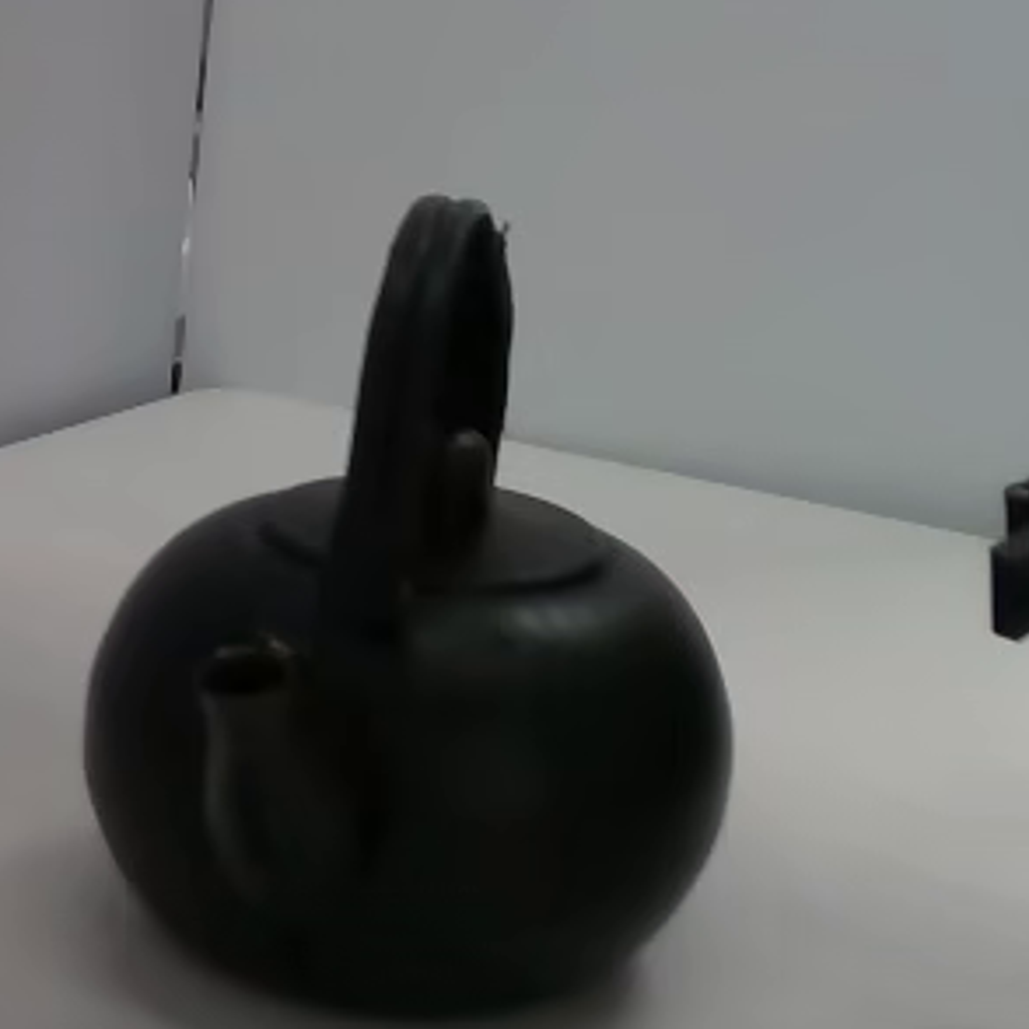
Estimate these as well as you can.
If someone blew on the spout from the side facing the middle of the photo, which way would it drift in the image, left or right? left
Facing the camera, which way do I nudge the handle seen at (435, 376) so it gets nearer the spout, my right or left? right
